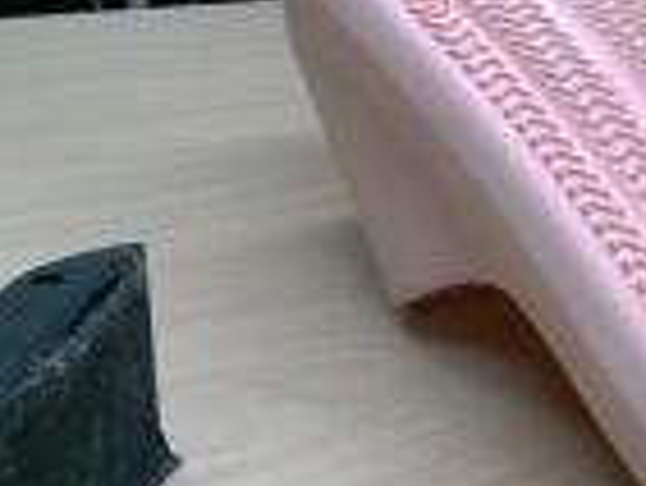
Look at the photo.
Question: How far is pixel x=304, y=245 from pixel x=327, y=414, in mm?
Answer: 86 mm

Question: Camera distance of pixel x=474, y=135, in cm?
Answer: 21.0 cm

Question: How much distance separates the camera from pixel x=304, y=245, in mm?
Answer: 312 mm

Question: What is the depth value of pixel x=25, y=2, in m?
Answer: 2.286 m

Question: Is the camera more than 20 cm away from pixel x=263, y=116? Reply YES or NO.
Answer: YES

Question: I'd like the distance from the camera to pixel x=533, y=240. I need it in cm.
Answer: 19.9 cm

